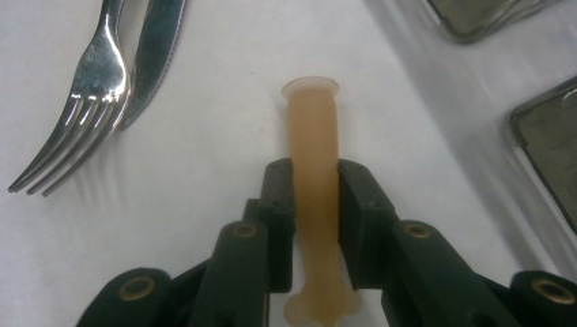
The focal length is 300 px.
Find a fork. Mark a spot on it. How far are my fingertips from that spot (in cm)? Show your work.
Where the fingertips would meet: at (311, 180), depth ≈ 11.2 cm
Fork: at (90, 117), depth ≈ 11.5 cm
Forward = object depth - fingertip depth = 11.5 - 11.2 = 0.3 cm
Right of the fingertips ≈ -8.6 cm
Down from the fingertips ≈ -2.4 cm
Total distance = √(forward² + right² + down²) = √(0.3² + (-8.6)² + (-2.4)²) = 8.9 cm
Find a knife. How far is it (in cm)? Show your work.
Location: (162, 18)
Edge pixels: (135, 61), (166, 68)
Span in pixels = √((166 - 135)² + (68 - 61)²) = 32 px
Real span ≈ 1.3 cm
Distance = focal length × real span / span in pixels = 300 × 1.3 / 32 = 12.2 cm
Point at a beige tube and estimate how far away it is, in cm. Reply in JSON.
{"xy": [327, 300], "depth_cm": 8.2}
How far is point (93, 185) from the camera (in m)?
0.12
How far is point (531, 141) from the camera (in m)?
0.11
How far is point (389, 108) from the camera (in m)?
0.12
